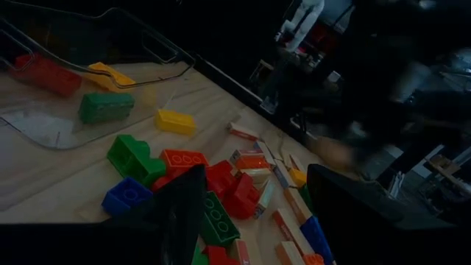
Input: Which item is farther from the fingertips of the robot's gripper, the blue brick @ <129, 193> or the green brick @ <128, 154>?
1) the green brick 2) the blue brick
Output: 1
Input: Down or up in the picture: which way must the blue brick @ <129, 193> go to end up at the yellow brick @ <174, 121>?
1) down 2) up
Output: 2
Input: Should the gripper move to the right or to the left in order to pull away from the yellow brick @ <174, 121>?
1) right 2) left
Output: 1
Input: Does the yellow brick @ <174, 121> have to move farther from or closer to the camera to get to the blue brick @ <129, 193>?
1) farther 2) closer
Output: 2
